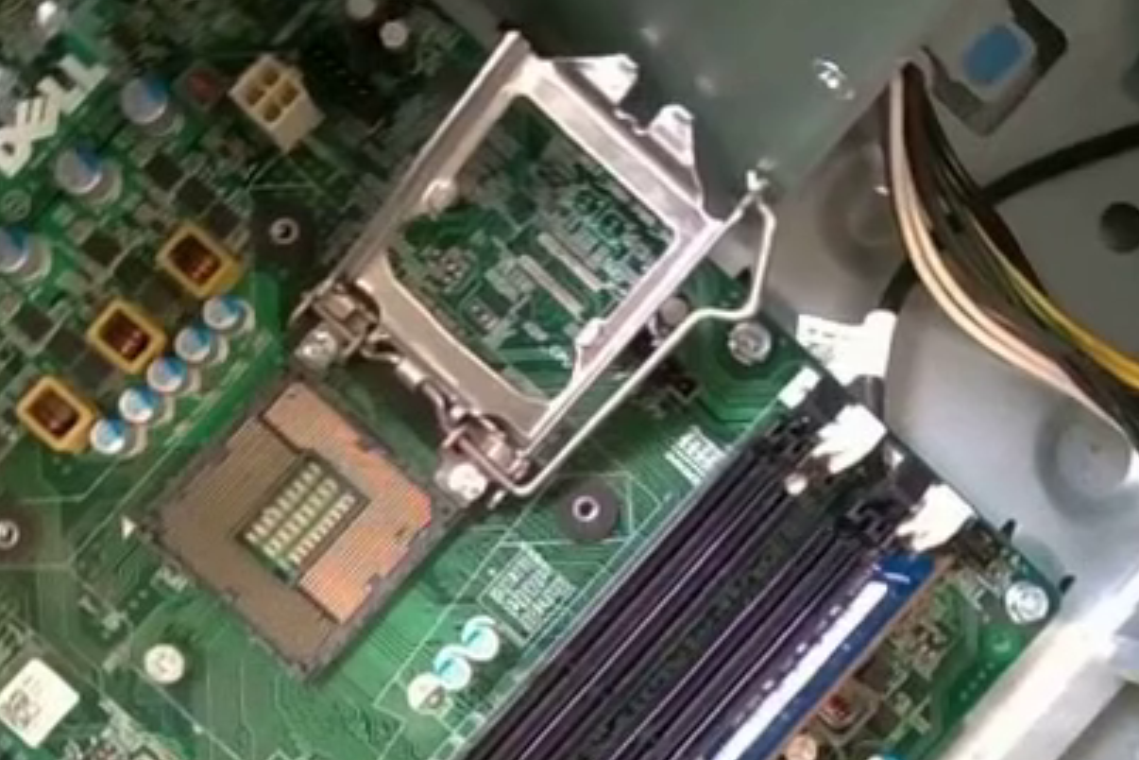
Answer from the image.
Going to the CPU socket after the ram, would the gripper head left or right? left
If a person has spotted the ram, is looking rightward in the picture the right advice for finding the CPU socket? no
Does a band rising from the image's bottom edge touch the ram before it touches the CPU socket? yes
If you slide a card upward over the picture from the bottom, which of the ram or the CPU socket disappears later? the CPU socket
